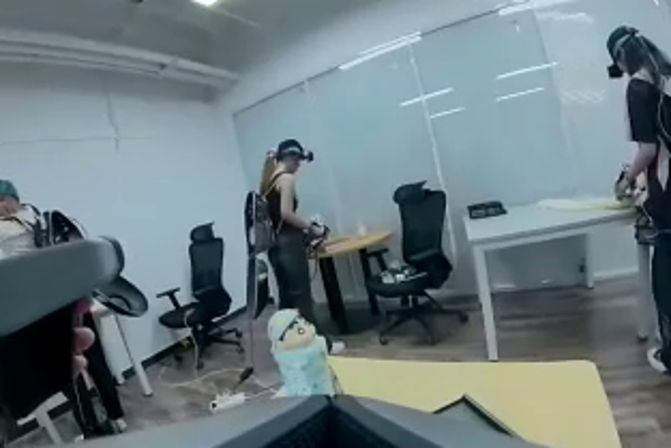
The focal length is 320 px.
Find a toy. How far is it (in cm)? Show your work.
Pixel: (296, 346)
Opposite edges: (276, 359), (328, 347)
Span in the image = √((328 − 276)² + (359 − 347)²) = 53 px
Physical span ≈ 7.7 cm
Depth = focal length × physical span / span in the image = 320 × 7.7 / 53 = 46.5 cm
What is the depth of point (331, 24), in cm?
269.5
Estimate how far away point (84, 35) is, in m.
2.114
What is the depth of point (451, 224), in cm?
261.6
